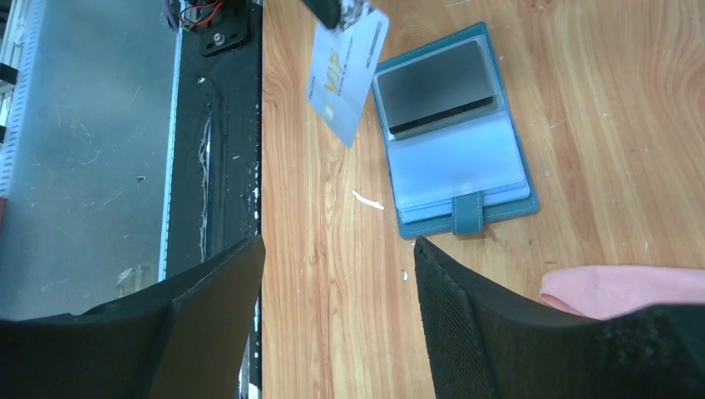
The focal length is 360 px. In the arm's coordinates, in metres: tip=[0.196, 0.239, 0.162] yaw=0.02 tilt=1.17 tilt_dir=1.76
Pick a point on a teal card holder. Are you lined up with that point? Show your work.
Teal card holder: at (470, 215)
Going straight down, the gripper lands at: (408, 269)
Offset right in the image ≈ 0.051 m
Offset up in the image ≈ 0.035 m
Image right, in the arm's axes = (cos(yaw), sin(yaw)) = (cos(0.02), sin(0.02)) = (1.000, 0.020)
Image up, in the arm's axes = (-sin(yaw), cos(yaw)) = (-0.020, 1.000)
Move = offset right · image right + offset up · image up = 0.051 · (1.000, 0.020) + 0.035 · (-0.020, 1.000) = (0.050, 0.036) m
Target = tip + move = (0.196, 0.239) + (0.050, 0.036) = (0.246, 0.275) m
Distance to move = √(0.050² + 0.036²) = 0.062 m
Lined up (within 0.02 m)? 0.062 ≥ 0.02, so no
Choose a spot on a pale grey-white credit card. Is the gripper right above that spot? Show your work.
Pale grey-white credit card: at (346, 45)
Going straight down, the gripper lands at: (408, 269)
Offset right in the image ≈ -0.002 m
Offset up in the image ≈ 0.109 m
Image right, in the arm's axes = (cos(yaw), sin(yaw)) = (cos(0.02), sin(0.02)) = (1.000, 0.020)
Image up, in the arm's axes = (-sin(yaw), cos(yaw)) = (-0.020, 1.000)
Move = offset right · image right + offset up · image up = -0.002 · (1.000, 0.020) + 0.109 · (-0.020, 1.000) = (-0.004, 0.109) m
Target = tip + move = (0.196, 0.239) + (-0.004, 0.109) = (0.192, 0.348) m
Distance to move = √((-0.004)² + 0.109²) = 0.109 m
Lined up (within 0.02 m)? 0.109 ≥ 0.02, so no
